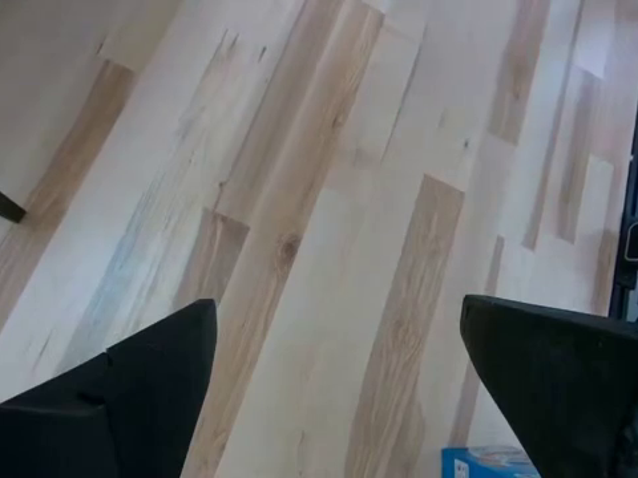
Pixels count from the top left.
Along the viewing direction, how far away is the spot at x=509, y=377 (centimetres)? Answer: approx. 8.9 centimeters
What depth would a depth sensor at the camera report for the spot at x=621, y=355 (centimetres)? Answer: approx. 6.6 centimeters
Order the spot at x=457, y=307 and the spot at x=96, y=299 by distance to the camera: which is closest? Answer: the spot at x=96, y=299
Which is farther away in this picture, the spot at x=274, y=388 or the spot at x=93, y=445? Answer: the spot at x=274, y=388
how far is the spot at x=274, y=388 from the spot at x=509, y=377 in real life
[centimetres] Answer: approx. 26.8 centimeters
